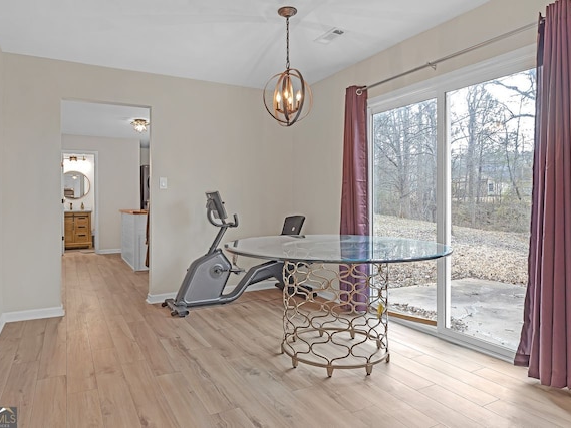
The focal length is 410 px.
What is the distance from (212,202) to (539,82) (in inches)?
109

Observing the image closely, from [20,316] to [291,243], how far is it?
103 inches

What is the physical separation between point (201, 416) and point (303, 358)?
0.88 metres

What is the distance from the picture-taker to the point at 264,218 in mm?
4866

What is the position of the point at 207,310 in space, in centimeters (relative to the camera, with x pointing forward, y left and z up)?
(388, 75, -92)

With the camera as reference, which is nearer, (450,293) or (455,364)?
(455,364)

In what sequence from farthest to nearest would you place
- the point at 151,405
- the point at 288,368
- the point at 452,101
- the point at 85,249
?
the point at 85,249, the point at 452,101, the point at 288,368, the point at 151,405

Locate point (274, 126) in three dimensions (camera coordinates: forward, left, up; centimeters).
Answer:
(488, 13, 104)

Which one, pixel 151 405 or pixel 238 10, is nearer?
pixel 151 405

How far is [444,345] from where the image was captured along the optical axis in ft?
9.72

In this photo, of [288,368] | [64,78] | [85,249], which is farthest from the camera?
[85,249]

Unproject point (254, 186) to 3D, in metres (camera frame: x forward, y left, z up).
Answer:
(4.79, 0.37, 0.32)

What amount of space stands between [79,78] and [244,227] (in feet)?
7.36

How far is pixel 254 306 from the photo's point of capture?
406 cm

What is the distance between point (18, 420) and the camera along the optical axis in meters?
1.90

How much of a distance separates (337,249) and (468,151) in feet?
4.26

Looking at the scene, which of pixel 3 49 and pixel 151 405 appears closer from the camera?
pixel 151 405

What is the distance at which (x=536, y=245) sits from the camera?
238cm

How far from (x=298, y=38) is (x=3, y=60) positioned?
2.57 metres

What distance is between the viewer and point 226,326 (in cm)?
340

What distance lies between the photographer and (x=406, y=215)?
353cm

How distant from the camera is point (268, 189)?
4879mm

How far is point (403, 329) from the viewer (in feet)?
11.0
